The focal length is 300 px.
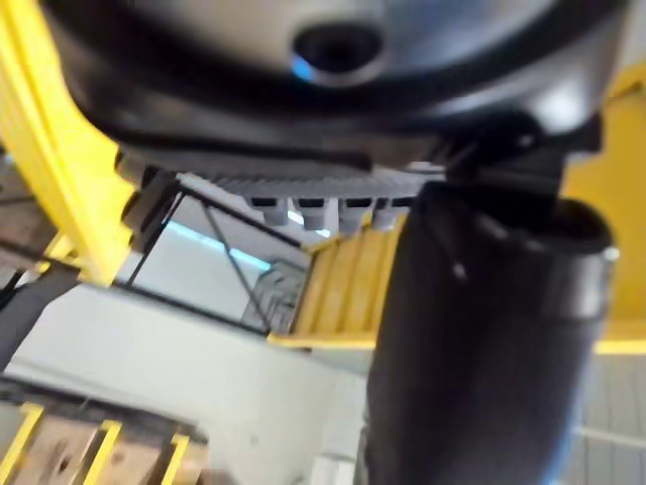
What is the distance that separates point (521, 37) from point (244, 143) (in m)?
0.043

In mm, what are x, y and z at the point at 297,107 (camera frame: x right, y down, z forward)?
(-6, -23, 47)

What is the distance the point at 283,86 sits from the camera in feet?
0.148

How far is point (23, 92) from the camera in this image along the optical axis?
0.239 m

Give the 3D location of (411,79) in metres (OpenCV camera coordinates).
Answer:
(0.011, -0.025, 0.043)

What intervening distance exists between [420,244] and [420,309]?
12 mm

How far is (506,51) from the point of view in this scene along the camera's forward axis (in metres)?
0.040

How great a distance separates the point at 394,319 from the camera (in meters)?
0.063

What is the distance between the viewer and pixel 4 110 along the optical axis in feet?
0.809

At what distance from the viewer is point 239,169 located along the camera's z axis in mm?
59

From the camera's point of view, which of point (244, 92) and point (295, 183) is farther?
point (295, 183)

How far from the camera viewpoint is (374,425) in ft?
0.231

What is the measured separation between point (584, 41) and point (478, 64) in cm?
1.4

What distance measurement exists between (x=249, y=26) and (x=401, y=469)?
82mm

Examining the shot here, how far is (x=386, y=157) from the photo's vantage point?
0.172ft

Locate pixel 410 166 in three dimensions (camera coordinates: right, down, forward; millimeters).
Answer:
(13, -17, 54)

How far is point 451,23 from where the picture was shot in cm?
3.9

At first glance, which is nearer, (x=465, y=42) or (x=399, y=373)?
(x=465, y=42)

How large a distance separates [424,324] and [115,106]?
63mm
